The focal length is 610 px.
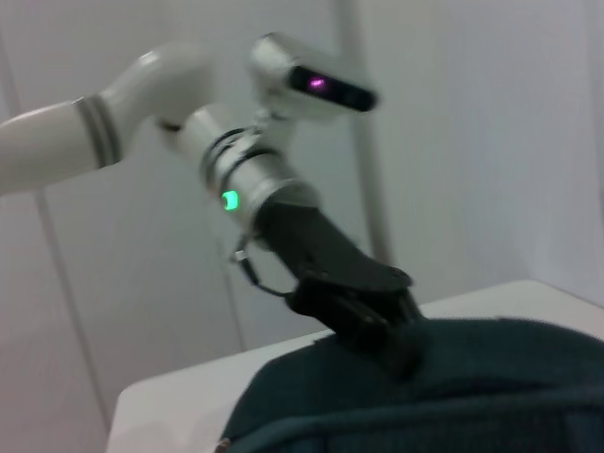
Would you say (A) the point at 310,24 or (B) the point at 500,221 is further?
(A) the point at 310,24

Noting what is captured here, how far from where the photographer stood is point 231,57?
43.28 inches

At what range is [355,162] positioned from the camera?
120.4 cm

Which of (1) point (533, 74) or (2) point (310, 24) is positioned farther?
(2) point (310, 24)

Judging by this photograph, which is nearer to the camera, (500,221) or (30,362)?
(500,221)

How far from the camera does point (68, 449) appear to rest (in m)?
1.273

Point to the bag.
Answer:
(453,402)

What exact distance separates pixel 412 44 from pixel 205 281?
2.033ft

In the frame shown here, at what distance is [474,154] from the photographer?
85.7 cm

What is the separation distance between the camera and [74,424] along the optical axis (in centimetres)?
126.5

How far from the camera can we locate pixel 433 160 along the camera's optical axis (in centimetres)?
97.5

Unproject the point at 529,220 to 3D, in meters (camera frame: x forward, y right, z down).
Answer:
(0.781, 0.288, -0.007)

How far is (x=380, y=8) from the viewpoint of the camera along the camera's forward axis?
3.334ft

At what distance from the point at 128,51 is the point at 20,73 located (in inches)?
7.16

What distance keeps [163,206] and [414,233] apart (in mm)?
482

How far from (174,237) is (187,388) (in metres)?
0.536

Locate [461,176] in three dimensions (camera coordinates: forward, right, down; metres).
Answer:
(0.908, 0.235, -0.074)

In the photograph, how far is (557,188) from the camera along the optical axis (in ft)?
2.293
